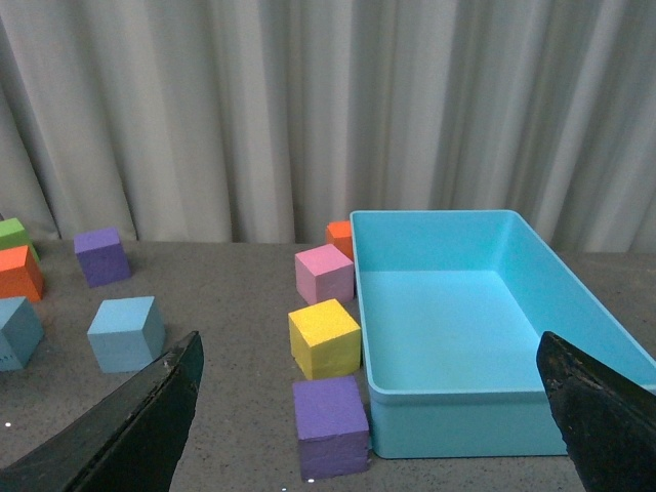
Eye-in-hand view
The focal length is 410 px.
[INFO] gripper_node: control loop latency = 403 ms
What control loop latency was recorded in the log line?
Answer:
403 ms
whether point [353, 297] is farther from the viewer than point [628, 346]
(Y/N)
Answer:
Y
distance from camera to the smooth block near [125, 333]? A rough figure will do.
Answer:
~43cm
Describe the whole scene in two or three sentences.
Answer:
An empty light blue bin sits on a dark grey speckled surface, with coloured blocks spread out to its left. Pale grey curtains hang behind it all. Two dark gripper fingers reach in from the bottom of the view.
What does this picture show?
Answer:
It shows a robot gripper's view of an empty blue bin and a scattering of colourful blocks in front of grey curtains.
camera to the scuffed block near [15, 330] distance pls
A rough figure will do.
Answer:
~46cm
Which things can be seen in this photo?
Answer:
A blue bin, several coloured blocks, a grey surface, pale curtains and two dark gripper fingers.
